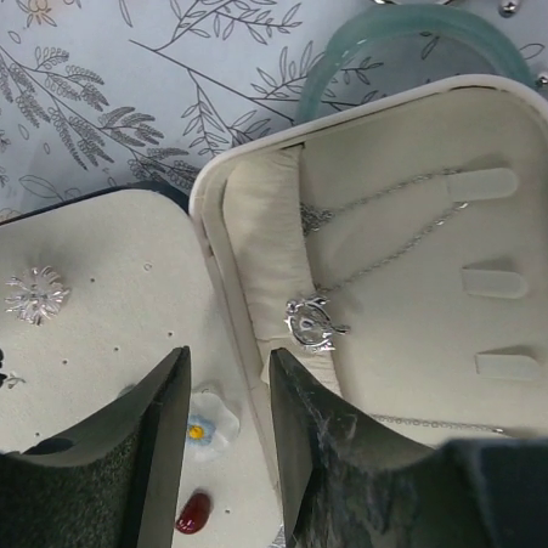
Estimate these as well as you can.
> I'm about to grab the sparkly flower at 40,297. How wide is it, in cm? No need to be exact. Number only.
2
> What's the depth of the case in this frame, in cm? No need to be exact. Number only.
17
